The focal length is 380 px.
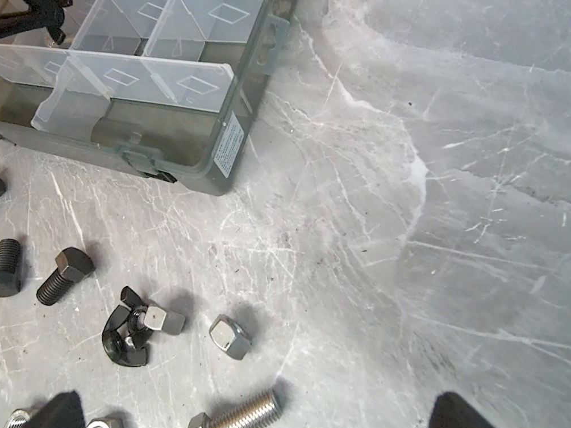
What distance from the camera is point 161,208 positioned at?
0.928ft

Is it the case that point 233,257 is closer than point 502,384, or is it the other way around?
point 502,384

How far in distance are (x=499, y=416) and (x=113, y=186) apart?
287 mm

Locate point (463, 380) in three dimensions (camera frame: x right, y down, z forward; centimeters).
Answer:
(8.8, 7.8, 20.6)

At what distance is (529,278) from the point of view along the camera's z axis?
21.3 cm

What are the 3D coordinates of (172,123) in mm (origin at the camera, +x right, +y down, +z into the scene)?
(-94, -70, 305)

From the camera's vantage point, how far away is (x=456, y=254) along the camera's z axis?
225mm

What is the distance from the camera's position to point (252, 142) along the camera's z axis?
0.282 m

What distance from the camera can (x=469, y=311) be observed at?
21.5 cm

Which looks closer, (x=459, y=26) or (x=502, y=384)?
(x=502, y=384)

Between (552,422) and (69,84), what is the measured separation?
360mm

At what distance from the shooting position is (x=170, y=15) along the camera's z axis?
272 mm

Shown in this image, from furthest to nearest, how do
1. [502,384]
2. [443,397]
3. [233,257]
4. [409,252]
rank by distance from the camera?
[233,257] → [409,252] → [502,384] → [443,397]

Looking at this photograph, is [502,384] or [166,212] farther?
[166,212]

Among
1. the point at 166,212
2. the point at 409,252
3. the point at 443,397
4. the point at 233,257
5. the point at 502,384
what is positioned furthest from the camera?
the point at 166,212

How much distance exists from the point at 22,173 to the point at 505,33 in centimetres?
40.3

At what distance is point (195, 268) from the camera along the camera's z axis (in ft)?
0.853

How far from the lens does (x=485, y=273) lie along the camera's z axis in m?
0.219

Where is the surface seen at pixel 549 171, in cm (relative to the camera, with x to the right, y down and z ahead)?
(14.7, -2.3, 22.8)

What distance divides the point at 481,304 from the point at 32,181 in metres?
0.357

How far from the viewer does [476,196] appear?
233mm

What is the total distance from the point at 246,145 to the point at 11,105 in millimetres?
271

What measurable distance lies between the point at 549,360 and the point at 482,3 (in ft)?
0.716
